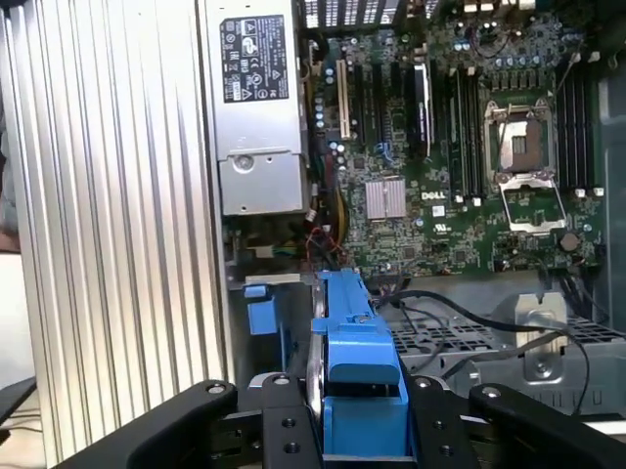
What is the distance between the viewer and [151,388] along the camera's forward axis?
18.88 inches

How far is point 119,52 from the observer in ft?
1.504

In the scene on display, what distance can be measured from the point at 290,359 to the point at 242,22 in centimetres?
29.0

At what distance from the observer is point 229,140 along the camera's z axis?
0.974 ft

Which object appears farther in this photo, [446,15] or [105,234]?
[105,234]

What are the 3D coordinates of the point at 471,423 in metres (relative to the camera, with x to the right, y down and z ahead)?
(0.040, 0.048, 0.097)

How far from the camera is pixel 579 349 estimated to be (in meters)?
0.366

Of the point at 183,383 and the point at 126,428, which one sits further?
the point at 183,383

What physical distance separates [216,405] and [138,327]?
44.4 cm

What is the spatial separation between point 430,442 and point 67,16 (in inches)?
23.11

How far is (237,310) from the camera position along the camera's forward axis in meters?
0.321

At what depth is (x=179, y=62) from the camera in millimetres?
458

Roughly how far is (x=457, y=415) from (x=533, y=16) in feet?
1.615

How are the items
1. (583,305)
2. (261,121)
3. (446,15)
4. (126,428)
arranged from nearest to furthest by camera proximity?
(126,428)
(261,121)
(446,15)
(583,305)

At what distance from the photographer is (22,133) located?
0.475m

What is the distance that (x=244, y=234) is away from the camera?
340mm

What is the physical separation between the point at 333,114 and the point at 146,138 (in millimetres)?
229

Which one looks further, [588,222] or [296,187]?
[588,222]

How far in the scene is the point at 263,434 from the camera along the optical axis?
81 mm

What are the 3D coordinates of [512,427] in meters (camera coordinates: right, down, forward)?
(0.048, 0.046, 0.092)

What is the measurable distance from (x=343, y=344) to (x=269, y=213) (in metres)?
0.212

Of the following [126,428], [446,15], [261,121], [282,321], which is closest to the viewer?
[126,428]

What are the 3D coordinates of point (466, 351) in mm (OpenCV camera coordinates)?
(146, 111, 369)
